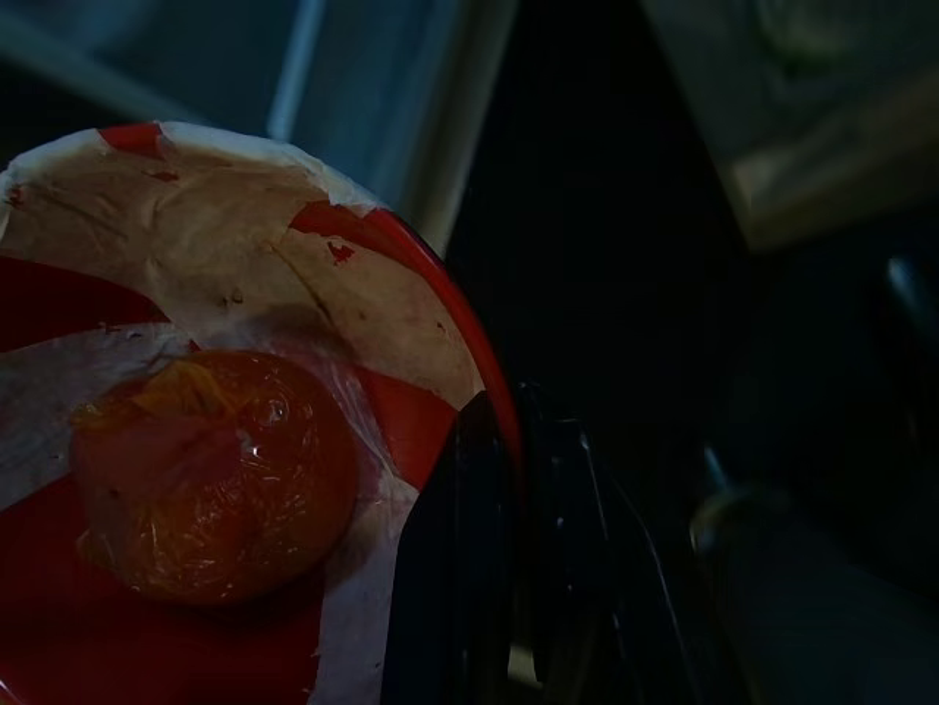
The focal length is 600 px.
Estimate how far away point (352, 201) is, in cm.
8.5
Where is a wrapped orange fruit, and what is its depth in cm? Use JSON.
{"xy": [213, 470], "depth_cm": 11.9}
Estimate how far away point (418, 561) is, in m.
0.071
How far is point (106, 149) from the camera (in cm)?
8.8
